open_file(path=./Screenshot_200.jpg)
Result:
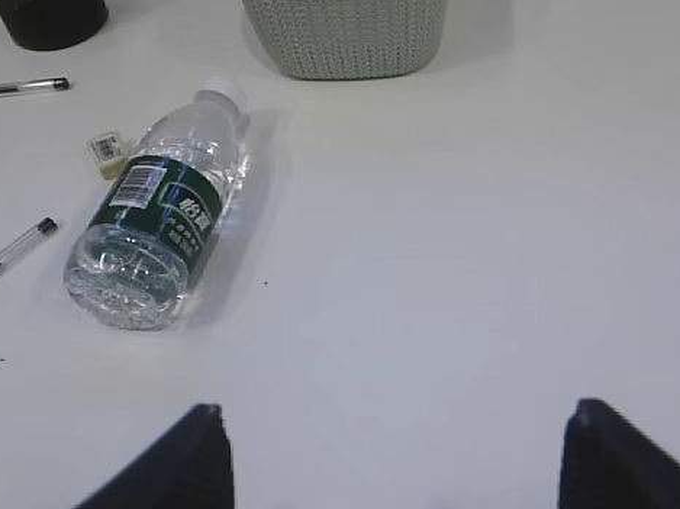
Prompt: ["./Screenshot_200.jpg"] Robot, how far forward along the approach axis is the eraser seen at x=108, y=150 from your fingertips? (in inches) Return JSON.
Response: {"estimate_in": 14.9}

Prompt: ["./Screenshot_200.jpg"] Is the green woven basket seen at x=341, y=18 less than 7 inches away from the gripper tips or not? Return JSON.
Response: {"estimate": false}

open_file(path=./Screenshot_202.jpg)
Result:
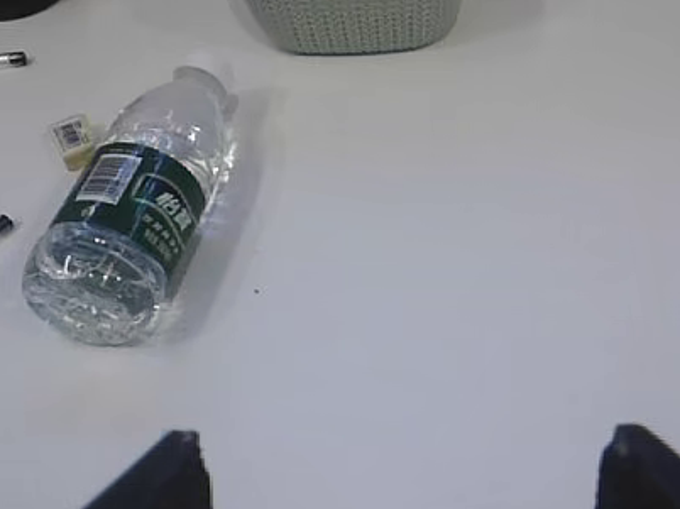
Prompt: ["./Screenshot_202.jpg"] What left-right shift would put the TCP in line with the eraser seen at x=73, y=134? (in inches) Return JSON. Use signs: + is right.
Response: {"right_in": -7.1}

